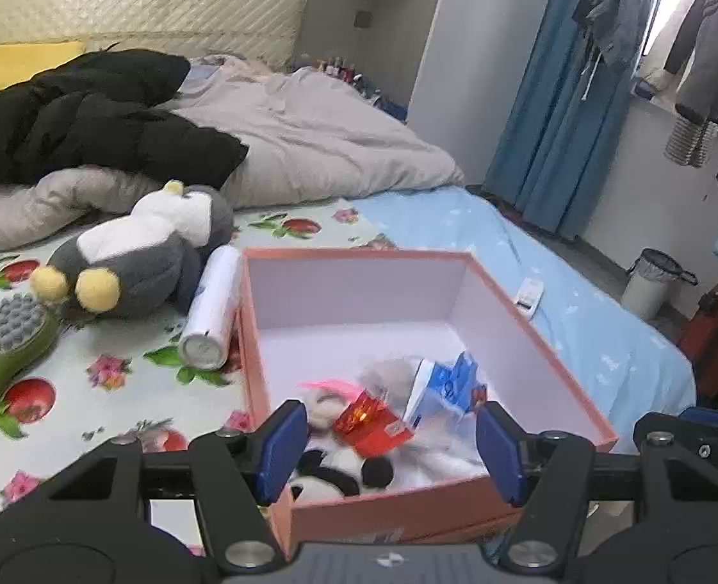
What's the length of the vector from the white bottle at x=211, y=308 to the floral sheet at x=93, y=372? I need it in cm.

~16.5 cm

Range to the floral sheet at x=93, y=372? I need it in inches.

The floral sheet at x=93, y=372 sits about 19.4 in away.

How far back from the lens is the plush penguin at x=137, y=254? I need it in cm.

It's 52.1 cm away.

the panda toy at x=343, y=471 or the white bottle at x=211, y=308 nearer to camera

The panda toy, I think.

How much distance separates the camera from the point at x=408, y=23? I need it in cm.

The point at x=408, y=23 sits about 197.0 cm away.

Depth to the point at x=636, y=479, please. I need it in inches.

The camera is 3.2 in from the point at x=636, y=479.

